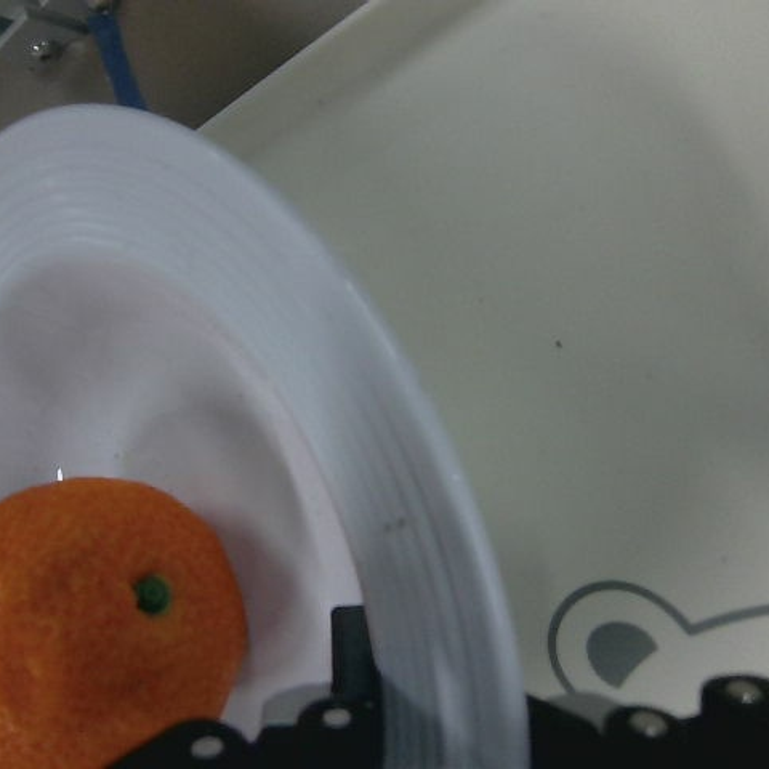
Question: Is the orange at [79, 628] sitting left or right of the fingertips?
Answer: left

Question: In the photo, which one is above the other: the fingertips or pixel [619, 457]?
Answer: pixel [619, 457]

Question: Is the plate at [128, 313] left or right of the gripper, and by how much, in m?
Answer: left 0.054 m

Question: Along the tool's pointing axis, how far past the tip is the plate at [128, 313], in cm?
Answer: 1.0 cm

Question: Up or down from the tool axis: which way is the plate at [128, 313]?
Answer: up

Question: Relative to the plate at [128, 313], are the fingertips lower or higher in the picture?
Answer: lower

